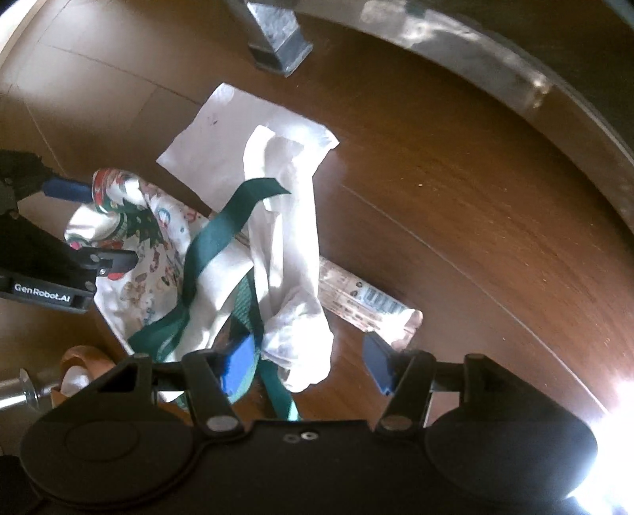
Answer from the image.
Which is at a greater distance from the camera, the spot at [305, 95] or the spot at [447, 420]?
(A) the spot at [305, 95]
(B) the spot at [447, 420]
A
Please determine how far apart the spot at [456, 153] and the spot at [274, 102] are.
(A) 136 millimetres
(B) 23 millimetres
(C) 75 millimetres
(D) 42 millimetres
A
What's the distance to the spot at [466, 209] from the camera position?
(A) 162 millimetres
(B) 97 millimetres
A
closer to camera: the spot at [456, 153] or the spot at [274, 102]?
(A) the spot at [456, 153]
(B) the spot at [274, 102]
A
How far is the spot at [474, 345] from me, looking through this camera?
(A) 100 millimetres
(B) 159 millimetres
B
In this picture, how far from the camera is the spot at [178, 121]?
(A) 411 millimetres
(B) 1420 millimetres
(C) 764 millimetres
(D) 221 millimetres
D
In three-dimensional space, how far apart are the spot at [178, 121] and the spot at [305, 95]?
(A) 59 millimetres
(B) 118 millimetres
B
